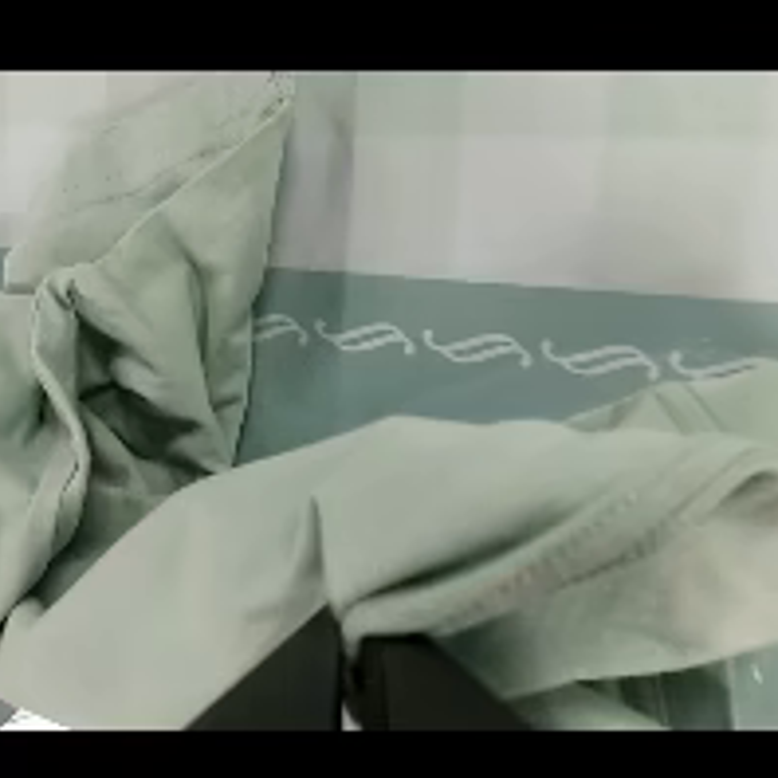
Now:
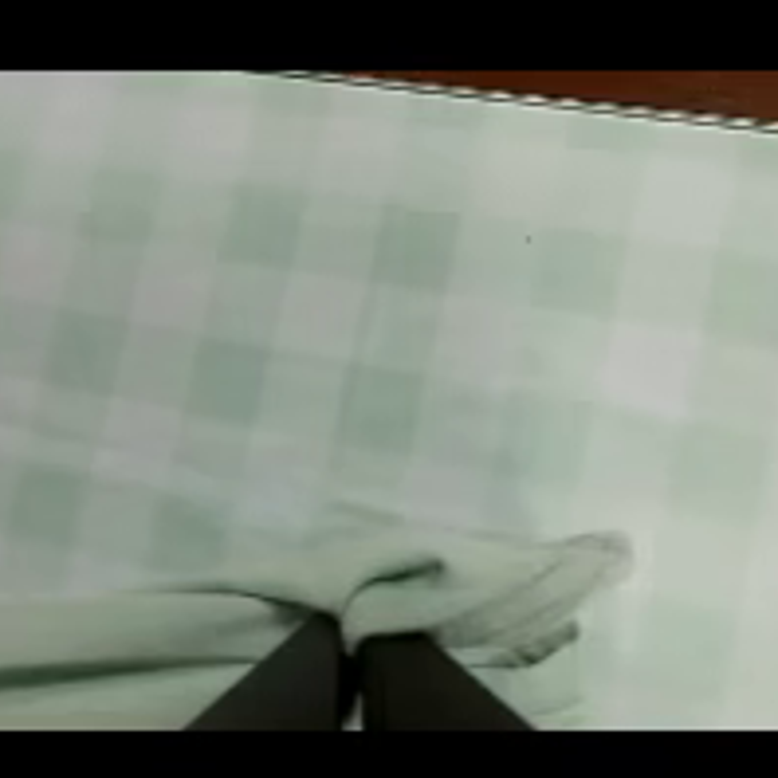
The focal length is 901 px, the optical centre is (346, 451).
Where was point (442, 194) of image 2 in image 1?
out of view
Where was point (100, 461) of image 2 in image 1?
out of view
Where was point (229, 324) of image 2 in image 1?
out of view
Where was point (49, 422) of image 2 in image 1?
out of view
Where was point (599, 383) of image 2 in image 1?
out of view
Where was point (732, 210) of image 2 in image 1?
out of view
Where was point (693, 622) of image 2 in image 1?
out of view
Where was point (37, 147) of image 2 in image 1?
out of view
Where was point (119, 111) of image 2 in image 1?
out of view
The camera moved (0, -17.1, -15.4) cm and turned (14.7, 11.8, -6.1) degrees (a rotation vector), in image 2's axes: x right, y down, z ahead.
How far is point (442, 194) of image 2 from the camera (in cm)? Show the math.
Match in image 1: out of view, so can't triangulate
Depth ~ 44.8 cm
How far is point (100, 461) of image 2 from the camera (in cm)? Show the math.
Match in image 1: out of view, so can't triangulate
Depth ~ 46.1 cm
